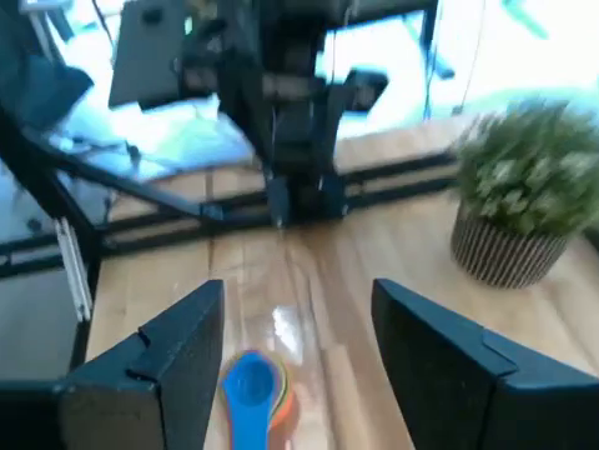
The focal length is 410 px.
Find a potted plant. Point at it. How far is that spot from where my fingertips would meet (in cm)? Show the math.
Where the fingertips would meet: pixel (305, 296), depth ≈ 10.9 cm
Potted plant: pixel (544, 175), depth ≈ 39.4 cm
Ahead = object depth - fingertip depth = 39.4 - 10.9 = 28.5 cm
Right of the fingertips ≈ 26.2 cm
Down from the fingertips ≈ -6.9 cm
Distance = √(ahead² + right² + down²) = √(28.5² + 26.2² + (-6.9)²) = 39.3 cm
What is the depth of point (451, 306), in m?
0.537
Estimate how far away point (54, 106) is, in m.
1.730
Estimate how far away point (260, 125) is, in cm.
31.5
